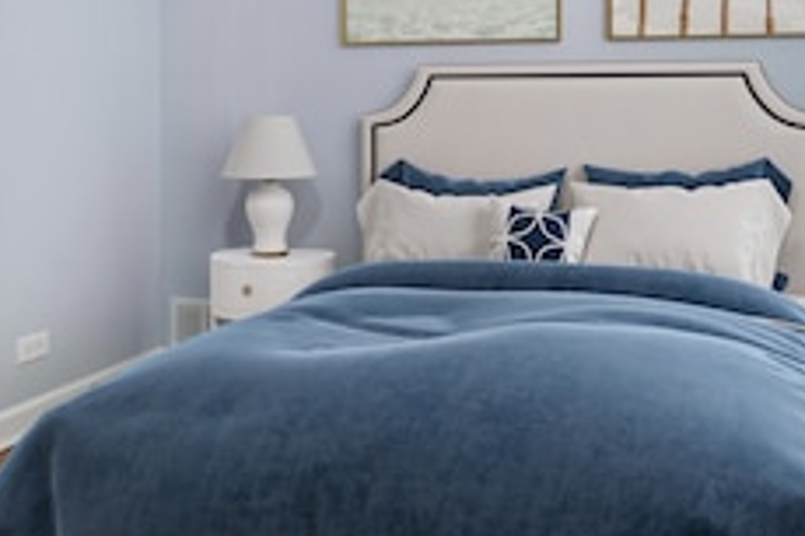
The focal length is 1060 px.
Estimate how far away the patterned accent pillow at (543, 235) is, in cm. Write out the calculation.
Edges: (502, 235), (591, 235)
True span ~ 26.2 cm
Span in the image = 591 - 502 = 89 px
Distance from the camera = focal length * true span / span in the image = 1060 * 26.2 / 89 = 312.0 cm
